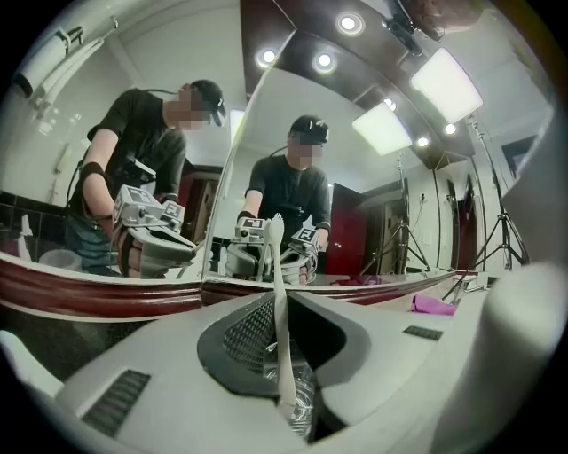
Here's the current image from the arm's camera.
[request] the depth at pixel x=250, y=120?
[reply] 1225 mm
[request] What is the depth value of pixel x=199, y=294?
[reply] 129 mm
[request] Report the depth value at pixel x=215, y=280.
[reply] 143 mm
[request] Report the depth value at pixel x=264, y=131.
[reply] 1390 mm
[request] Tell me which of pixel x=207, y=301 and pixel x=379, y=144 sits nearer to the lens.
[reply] pixel x=207, y=301
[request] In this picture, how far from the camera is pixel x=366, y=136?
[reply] 787 mm
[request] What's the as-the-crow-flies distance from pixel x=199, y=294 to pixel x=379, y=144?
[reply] 1298 mm
